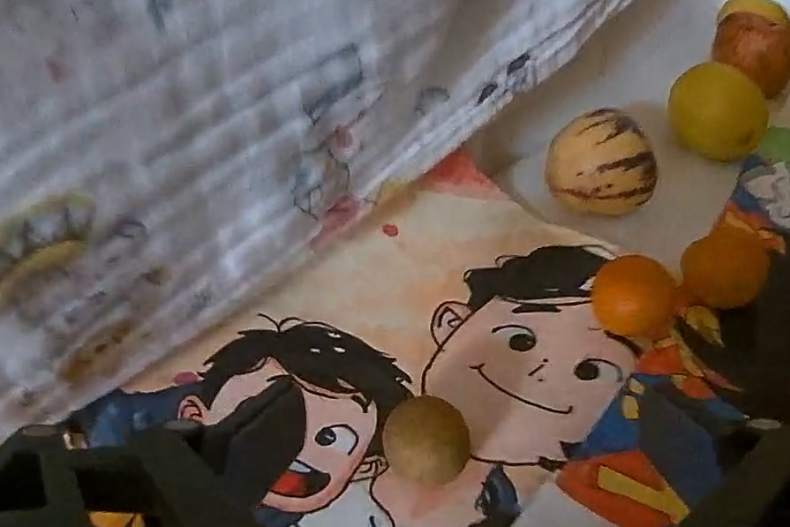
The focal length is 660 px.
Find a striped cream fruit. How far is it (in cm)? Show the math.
Location: (605, 163)
Endpoints: (546, 154), (657, 169)
Size in pixels = sqrt((657 - 546)^2 + (169 - 154)^2) = 112 px
Actual size: about 5.3 cm
Distance = focal length * actual size / size in pixels = 660 * 5.3 / 112 = 31.2 cm
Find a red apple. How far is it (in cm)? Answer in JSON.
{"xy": [755, 53], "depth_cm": 41.9}
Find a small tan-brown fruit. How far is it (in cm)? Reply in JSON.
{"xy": [425, 439], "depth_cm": 19.0}
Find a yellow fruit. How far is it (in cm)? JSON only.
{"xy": [719, 110], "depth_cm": 34.5}
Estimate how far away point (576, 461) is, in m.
0.195
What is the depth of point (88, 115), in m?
0.139
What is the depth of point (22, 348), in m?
0.142
